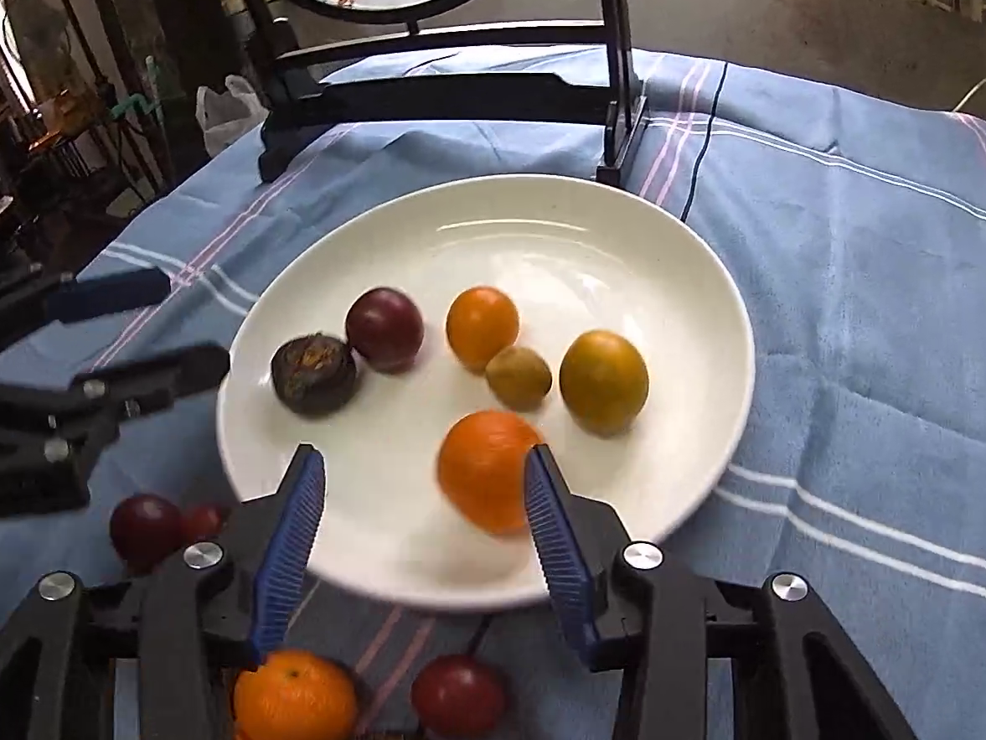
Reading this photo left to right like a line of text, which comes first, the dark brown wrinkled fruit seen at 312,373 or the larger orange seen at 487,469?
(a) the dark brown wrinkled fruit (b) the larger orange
(a) the dark brown wrinkled fruit
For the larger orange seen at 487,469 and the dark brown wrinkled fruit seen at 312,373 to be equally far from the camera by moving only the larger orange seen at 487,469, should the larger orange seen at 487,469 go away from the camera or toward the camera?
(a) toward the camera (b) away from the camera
(b) away from the camera
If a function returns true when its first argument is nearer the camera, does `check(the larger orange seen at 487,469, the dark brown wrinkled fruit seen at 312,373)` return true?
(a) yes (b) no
(a) yes
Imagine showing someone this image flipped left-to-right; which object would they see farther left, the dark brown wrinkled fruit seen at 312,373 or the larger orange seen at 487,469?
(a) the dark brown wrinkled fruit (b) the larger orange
(b) the larger orange
